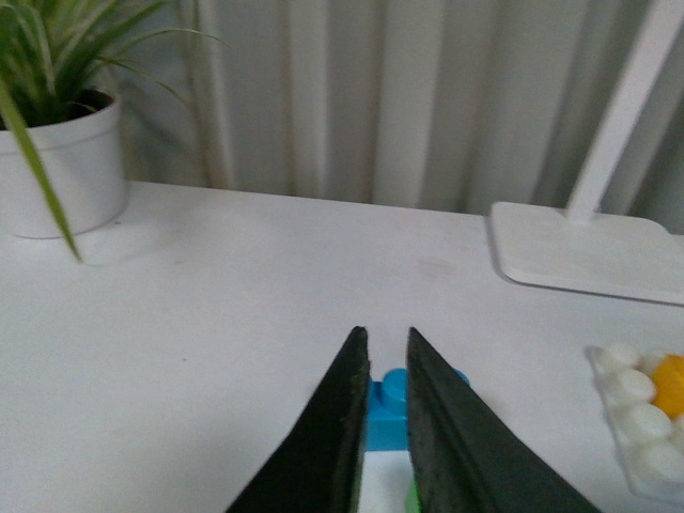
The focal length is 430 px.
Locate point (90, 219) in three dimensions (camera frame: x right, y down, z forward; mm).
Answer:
(-297, -51, 500)

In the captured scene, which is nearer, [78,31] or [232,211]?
[78,31]

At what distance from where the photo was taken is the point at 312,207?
23.08 inches

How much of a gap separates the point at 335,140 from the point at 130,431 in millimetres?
454

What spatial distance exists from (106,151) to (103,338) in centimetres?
22.6

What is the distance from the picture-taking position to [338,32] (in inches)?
21.28

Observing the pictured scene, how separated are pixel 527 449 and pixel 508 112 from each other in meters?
0.586

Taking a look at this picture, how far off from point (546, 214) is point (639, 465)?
0.347m

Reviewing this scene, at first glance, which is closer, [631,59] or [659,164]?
[631,59]

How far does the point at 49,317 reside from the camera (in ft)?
1.287

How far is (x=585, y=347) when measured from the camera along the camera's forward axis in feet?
1.271

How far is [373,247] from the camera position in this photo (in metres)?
0.511

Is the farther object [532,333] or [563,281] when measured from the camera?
[563,281]

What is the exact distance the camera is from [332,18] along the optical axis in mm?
525

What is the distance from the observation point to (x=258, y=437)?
0.303 meters

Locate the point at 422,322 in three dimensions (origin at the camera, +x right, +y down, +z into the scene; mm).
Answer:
(77, 57, 406)

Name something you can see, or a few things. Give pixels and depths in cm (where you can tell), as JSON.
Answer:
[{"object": "potted plant", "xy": [59, 150], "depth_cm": 42.9}, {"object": "yellow block", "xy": [672, 383], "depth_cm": 31.4}, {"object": "blue brick", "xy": [387, 410]}]

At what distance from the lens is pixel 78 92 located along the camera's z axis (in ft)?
1.586
